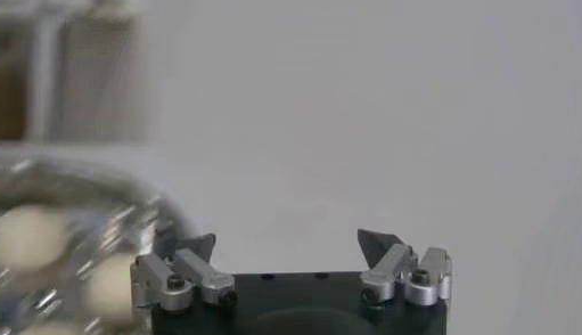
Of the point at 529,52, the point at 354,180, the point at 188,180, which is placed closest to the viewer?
the point at 529,52

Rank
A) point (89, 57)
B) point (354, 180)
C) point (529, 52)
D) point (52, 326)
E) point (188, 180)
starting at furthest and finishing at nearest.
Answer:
point (89, 57) → point (188, 180) → point (354, 180) → point (529, 52) → point (52, 326)

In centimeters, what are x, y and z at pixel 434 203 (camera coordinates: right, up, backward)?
(16.5, -4.1, -43.9)

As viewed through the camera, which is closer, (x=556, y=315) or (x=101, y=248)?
(x=556, y=315)

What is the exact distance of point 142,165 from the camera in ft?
2.70

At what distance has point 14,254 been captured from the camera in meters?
0.39

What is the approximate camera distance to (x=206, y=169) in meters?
0.70

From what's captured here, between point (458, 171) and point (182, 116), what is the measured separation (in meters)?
0.53

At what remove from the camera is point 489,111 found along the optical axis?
423 millimetres

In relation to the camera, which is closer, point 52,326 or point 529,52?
point 52,326

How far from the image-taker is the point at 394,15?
0.47 metres

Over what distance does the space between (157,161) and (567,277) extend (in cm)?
70.9

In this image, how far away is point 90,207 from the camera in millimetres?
457

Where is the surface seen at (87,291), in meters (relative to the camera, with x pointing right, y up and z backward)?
(-0.218, -0.132, -0.393)

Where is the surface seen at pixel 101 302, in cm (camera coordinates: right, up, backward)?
(-19.5, -13.9, -38.0)

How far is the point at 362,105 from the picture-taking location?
0.49 m

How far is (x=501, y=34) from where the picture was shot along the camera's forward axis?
1.355 feet

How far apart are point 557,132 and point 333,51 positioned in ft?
0.91

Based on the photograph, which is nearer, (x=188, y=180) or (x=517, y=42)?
(x=517, y=42)

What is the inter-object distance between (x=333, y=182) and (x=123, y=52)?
2.294 feet

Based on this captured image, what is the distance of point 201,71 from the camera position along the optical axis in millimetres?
720

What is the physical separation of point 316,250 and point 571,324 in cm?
28.0

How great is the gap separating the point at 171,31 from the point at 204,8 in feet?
0.41
